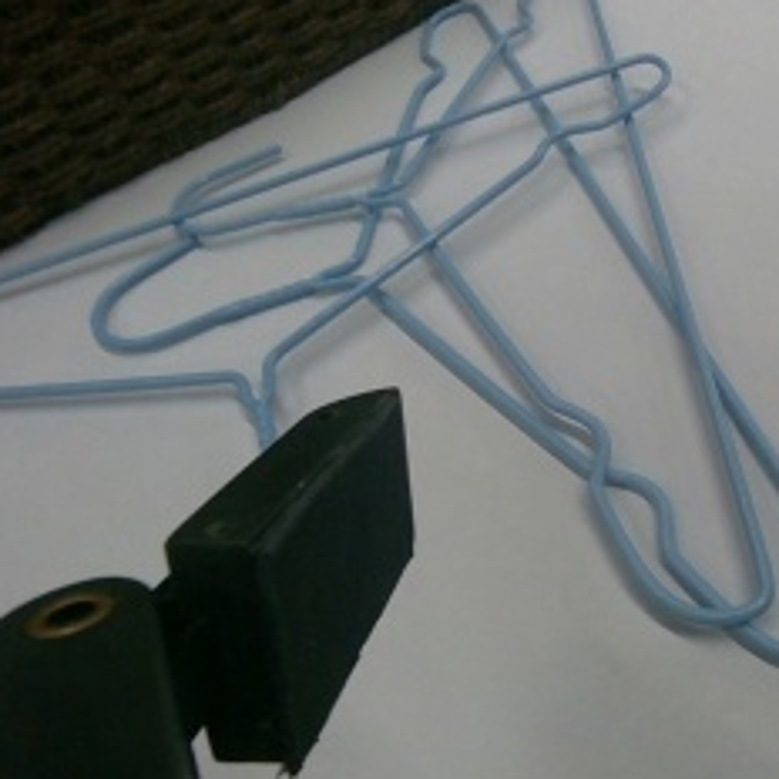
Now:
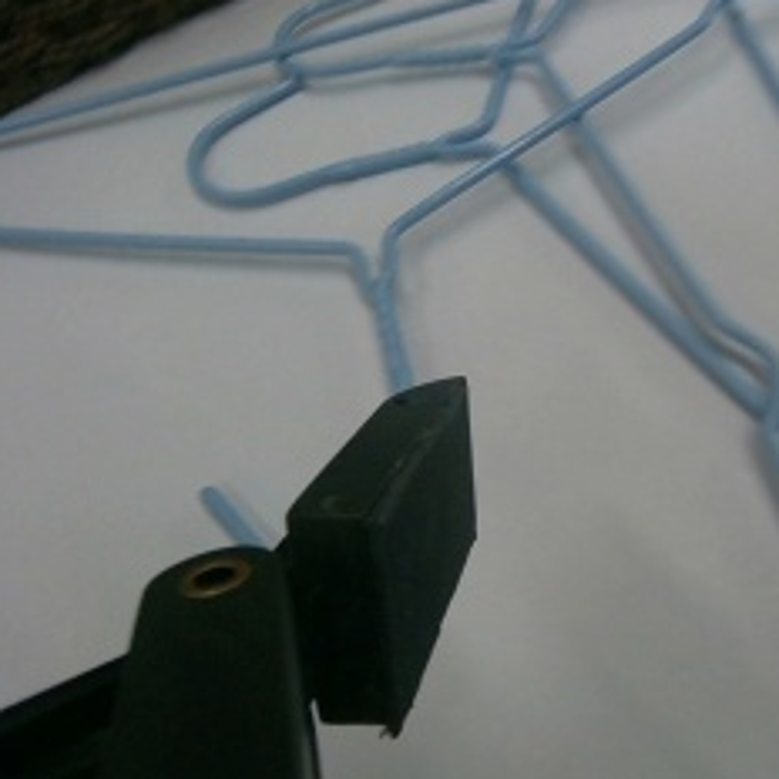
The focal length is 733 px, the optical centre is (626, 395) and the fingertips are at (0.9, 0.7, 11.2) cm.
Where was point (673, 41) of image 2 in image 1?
[514, 174]
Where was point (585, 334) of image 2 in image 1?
[441, 426]
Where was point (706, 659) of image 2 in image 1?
[546, 688]
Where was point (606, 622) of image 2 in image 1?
[461, 667]
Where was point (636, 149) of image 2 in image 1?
[485, 267]
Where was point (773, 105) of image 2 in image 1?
[600, 219]
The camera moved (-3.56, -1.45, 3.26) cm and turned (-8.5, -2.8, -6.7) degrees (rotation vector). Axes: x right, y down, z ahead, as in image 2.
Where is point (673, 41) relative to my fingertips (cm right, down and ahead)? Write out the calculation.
Match in image 1: (514, 174)
Lens distortion: small
Without the rotation = (514, 174) rotated by (8.5, 2.8, 6.7) degrees = (579, 40)
Parallax in x = 579 - 673 = -94 px
Pixels from centre = 579 - 626 = -47 px
Depth = (focal length · move right - pixels from centre · move ahead) / parallax = (733 · (-3.56) - (-47) · 3.26) / (-94) = (-2609.48 - (-153.22)) / (-94) = -2456.26 / (-94) = 26.1 cm
Right of the camera = (x - centre x) · depth / focal length = (673 - 626) · 26.1 / 733 = 1.7 cm
Down from the camera = (y - centre y) · depth / focal length = (41 - 395) · 26.1 / 733 = -12.6 cm
Offset = (right, down, depth) - fingertips = (1.7, -12.6, 26.1) - (0.9, 0.7, 11.2) = (0.8, -13.3, 14.9) cm
Between the fingers? no
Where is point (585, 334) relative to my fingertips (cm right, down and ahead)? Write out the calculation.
Match in image 1: (441, 426)
Lens distortion: small
Without the rotation = (441, 426) rotated by (8.5, 2.8, 6.7) degrees = (482, 298)
Parallax in x = 482 - 585 = -103 px
Pixels from centre = 482 - 626 = -144 px
Depth = (focal length · move right - pixels from centre · move ahead) / parallax = (733 · (-3.56) - (-144) · 3.26) / (-103) = (-2609.48 - (-469.44)) / (-103) = -2140.04 / (-103) = 20.8 cm
Right of the camera = (x - centre x) · depth / focal length = (585 - 626) · 20.8 / 733 = -1.2 cm
Down from the camera = (y - centre y) · depth / focal length = (334 - 395) · 20.8 / 733 = -1.7 cm
Offset = (right, down, depth) - fingertips = (-1.2, -1.7, 20.8) - (0.9, 0.7, 11.2) = (-2.1, -2.4, 9.6) cm
Between the fingers? no
